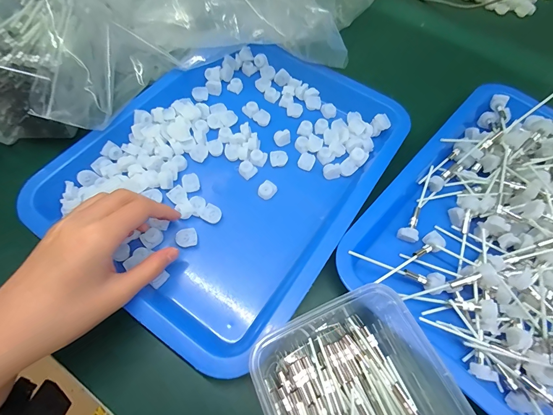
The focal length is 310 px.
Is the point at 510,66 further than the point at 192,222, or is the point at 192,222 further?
the point at 510,66

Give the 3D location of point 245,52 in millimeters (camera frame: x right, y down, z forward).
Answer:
(-40, -200, 397)

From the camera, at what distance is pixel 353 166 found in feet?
1.093

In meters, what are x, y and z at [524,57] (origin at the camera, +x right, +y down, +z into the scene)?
(0.396, -0.238, 0.492)

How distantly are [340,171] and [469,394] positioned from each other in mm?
220

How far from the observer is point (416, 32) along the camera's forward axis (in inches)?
18.98

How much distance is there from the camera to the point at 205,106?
0.358 meters

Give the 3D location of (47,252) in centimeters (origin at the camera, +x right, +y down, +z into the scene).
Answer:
(-15.0, 2.9, 20.1)

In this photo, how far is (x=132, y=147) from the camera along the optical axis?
12.77 inches

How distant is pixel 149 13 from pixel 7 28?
0.470ft

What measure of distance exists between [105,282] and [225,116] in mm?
221

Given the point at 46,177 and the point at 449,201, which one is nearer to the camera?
the point at 46,177

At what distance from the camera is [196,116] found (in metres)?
0.351

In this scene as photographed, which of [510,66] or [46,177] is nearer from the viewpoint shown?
[46,177]

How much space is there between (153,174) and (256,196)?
4.15 inches

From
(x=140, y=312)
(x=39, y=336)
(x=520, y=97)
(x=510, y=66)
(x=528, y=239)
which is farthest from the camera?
(x=510, y=66)

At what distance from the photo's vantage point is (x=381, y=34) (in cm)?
48.7

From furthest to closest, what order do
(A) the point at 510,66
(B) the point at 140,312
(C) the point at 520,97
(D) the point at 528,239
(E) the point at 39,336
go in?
(A) the point at 510,66 > (C) the point at 520,97 > (D) the point at 528,239 > (B) the point at 140,312 > (E) the point at 39,336

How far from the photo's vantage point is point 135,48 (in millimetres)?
358

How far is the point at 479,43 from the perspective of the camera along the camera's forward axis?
1.594ft

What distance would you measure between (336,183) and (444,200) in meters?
0.114

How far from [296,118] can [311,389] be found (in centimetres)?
27.8

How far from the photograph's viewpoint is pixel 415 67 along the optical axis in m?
0.512
